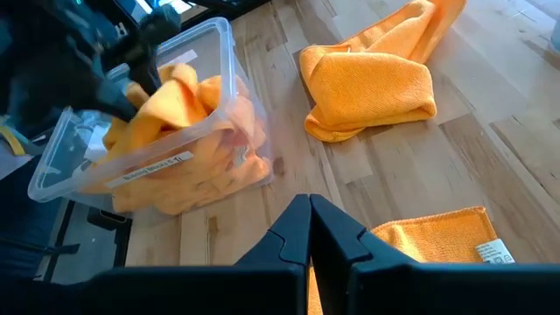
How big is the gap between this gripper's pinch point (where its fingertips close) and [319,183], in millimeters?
240

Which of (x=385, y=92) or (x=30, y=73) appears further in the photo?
(x=385, y=92)

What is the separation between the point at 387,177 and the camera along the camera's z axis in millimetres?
319

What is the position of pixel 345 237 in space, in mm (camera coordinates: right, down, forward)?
(15, 20, 71)

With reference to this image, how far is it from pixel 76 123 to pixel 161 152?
8.36 inches

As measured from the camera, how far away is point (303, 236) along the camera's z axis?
71mm

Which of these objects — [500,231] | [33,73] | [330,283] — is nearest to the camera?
[330,283]

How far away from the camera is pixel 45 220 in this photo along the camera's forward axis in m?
1.828

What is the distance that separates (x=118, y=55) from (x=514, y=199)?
402 millimetres

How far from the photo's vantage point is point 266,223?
346mm

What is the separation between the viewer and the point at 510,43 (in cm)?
34.6

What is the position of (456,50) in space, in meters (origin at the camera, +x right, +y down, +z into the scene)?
(0.225, -0.143, 0.372)

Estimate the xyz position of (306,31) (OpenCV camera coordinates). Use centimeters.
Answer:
(3.9, -23.3, 52.3)

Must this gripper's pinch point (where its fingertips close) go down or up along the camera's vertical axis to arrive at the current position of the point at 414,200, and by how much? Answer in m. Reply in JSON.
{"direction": "down", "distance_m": 0.026}

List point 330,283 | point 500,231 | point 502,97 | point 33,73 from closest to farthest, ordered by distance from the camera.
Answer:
point 330,283, point 33,73, point 500,231, point 502,97

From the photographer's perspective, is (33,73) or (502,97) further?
(502,97)

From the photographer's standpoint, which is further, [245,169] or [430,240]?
[245,169]

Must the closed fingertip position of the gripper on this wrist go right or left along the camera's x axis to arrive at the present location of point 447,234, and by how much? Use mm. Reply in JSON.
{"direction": "right", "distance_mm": 139}

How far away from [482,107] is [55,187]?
0.468 m

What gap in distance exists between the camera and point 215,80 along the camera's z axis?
0.291 m

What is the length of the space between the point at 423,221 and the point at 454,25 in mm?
294

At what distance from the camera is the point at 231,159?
0.326 meters

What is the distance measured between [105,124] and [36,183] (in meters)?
0.136

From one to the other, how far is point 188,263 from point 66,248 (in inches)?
74.83

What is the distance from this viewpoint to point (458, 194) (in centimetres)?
28.1

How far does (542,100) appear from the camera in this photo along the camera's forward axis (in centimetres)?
29.7

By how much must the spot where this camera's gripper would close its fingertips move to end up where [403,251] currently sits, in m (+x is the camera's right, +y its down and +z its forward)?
(0.097, 0.067, 0.149)
